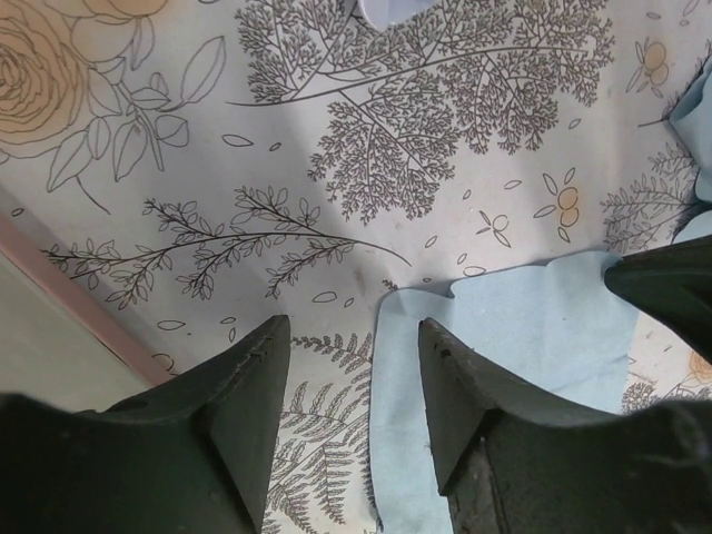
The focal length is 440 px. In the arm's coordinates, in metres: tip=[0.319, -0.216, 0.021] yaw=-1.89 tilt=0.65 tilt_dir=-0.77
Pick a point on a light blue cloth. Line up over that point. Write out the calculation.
Light blue cloth: pixel (550, 323)
Where the gripper would land: (343, 316)
Error right in the image: about 0.095 m
Error up in the image: about -0.015 m
Image right, in the arm's axes = (cos(yaw), sin(yaw)) = (cos(-1.89), sin(-1.89)) = (-0.314, -0.949)
Image up, in the arm's axes = (-sin(yaw), cos(yaw)) = (0.949, -0.314)
Move = error right * image right + error up * image up = 0.095 * (-0.314, -0.949) + (-0.015) * (0.949, -0.314) = (-0.044, -0.085) m
Goal = tip + move = (0.319, -0.216) + (-0.044, -0.085) = (0.275, -0.301) m
Distance to move = sqrt((-0.044)^2 + (-0.085)^2) = 0.096 m
Lined up to begin with (within 0.02 m)? 0.096 >= 0.02, so no
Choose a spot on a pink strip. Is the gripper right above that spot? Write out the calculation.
Pink strip: pixel (20, 250)
Where the gripper would land: (343, 316)
Error right in the image: about -0.093 m
Error up in the image: about 0.032 m
Image right, in the arm's axes = (cos(yaw), sin(yaw)) = (cos(-1.89), sin(-1.89)) = (-0.314, -0.949)
Image up, in the arm's axes = (-sin(yaw), cos(yaw)) = (0.949, -0.314)
Move = error right * image right + error up * image up = -0.093 * (-0.314, -0.949) + 0.032 * (0.949, -0.314) = (0.060, 0.078) m
Goal = tip + move = (0.319, -0.216) + (0.060, 0.078) = (0.379, -0.138) m
Distance to move = sqrt(0.060^2 + 0.078^2) = 0.098 m
Lined up (within 0.02 m)? 0.098 >= 0.02, so no
